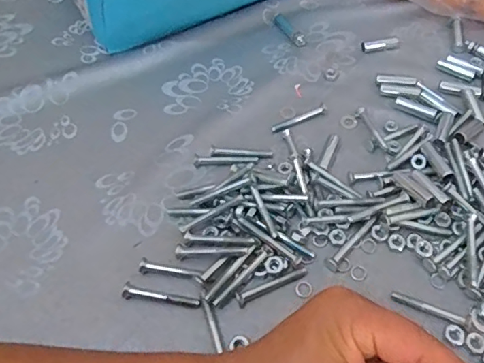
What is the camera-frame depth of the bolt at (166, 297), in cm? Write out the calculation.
Edge pixels: (122, 290), (200, 306)
Physical size parallel to the image plane ~ 5.7 cm
Size in the image = sqrt((200 - 122)**2 + (306 - 290)**2) = 80 px
Focal length ~ 490 px
Depth = focal length * physical size / size in the image = 490 * 5.7 / 80 = 34.9 cm
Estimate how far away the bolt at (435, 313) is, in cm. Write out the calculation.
Edge pixels: (390, 297), (470, 323)
Physical size parallel to the image plane ~ 5.9 cm
Size in the image = sqrt((470 - 390)**2 + (323 - 297)**2) = 84 px
Depth = focal length * physical size / size in the image = 490 * 5.9 / 84 = 34.4 cm
